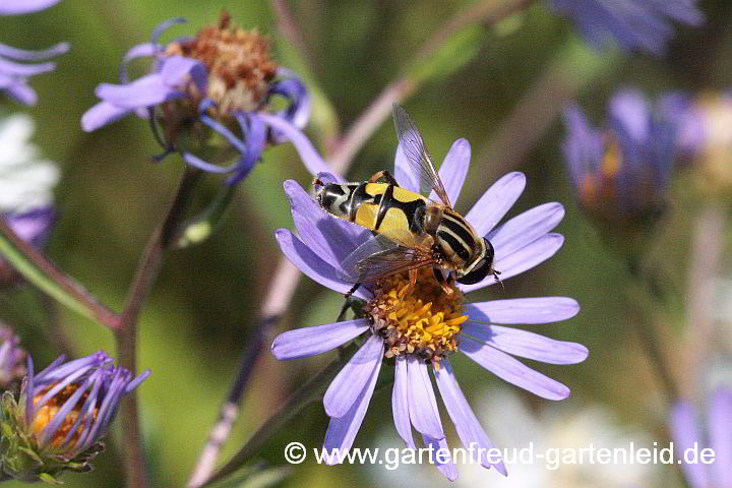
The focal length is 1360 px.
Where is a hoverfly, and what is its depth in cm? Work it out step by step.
Location: (407, 222)
Endpoints: (315, 179), (478, 281)
Size in pixels = √((478 - 315)² + (281 - 179)²) = 192 px
Physical size ≈ 1.4 cm
Depth = focal length · physical size / size in pixels = 1360 · 1.4 / 192 = 9.9 cm
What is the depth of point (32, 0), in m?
0.102
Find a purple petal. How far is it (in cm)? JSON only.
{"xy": [527, 344], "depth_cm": 10.1}
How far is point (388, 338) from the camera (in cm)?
9.9
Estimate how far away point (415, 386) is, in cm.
9.9
